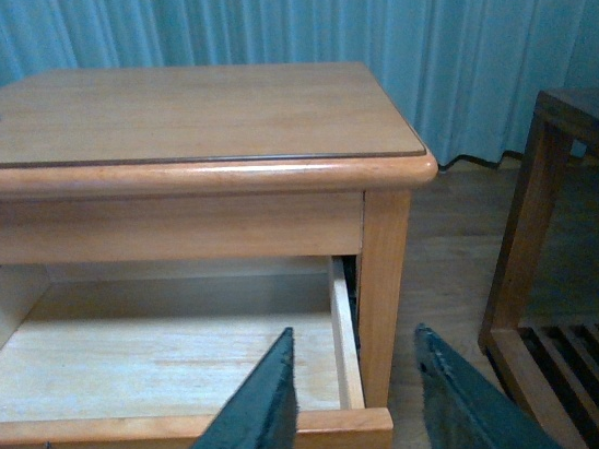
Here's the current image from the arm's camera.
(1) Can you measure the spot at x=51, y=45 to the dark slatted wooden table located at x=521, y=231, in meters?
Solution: Roughly 1.279 meters.
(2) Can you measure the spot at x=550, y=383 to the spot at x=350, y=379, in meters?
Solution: Roughly 0.537 meters.
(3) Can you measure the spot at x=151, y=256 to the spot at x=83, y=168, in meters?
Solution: Roughly 0.088 meters.
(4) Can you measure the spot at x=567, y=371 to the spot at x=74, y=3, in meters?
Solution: Roughly 1.406 meters.
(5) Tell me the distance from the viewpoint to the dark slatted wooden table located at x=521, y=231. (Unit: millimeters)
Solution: 650 millimeters or so.
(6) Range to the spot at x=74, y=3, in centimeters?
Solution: It's about 118.3 centimeters away.
